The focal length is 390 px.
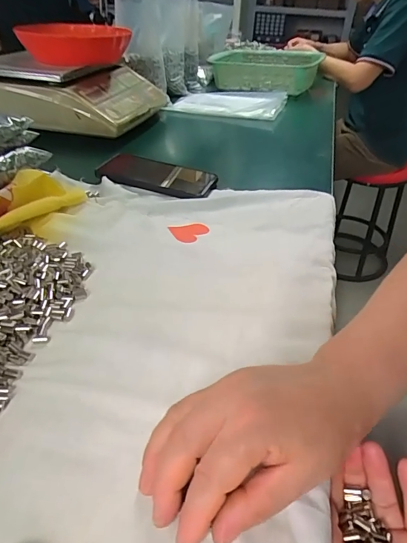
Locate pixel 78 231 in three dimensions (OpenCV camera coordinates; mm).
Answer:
(-139, -45, 436)

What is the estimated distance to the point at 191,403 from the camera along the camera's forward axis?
0.721 feet

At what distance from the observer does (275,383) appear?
209 millimetres

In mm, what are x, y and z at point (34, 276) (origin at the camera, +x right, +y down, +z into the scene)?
(-155, 5, 361)

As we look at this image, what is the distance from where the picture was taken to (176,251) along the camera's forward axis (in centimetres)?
42.9

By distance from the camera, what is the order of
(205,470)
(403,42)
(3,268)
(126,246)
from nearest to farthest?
1. (205,470)
2. (3,268)
3. (126,246)
4. (403,42)

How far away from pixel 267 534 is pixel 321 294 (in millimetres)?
215

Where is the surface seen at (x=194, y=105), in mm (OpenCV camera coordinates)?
(-22, -385, 906)

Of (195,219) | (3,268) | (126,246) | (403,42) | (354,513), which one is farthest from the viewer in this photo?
(403,42)

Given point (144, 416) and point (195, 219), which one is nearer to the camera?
point (144, 416)

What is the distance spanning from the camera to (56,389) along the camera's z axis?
0.273 m

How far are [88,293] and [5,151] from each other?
24.4 centimetres

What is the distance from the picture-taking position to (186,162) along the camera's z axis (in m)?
1.180

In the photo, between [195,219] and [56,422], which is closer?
[56,422]

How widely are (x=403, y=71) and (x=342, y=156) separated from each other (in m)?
0.323

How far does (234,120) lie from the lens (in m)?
0.868

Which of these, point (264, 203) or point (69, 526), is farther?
point (264, 203)

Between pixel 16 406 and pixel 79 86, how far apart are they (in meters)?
0.581

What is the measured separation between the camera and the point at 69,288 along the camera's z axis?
0.358 meters

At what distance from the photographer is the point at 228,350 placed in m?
0.308

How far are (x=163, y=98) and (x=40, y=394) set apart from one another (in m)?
0.748

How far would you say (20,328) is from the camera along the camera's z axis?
12.14 inches
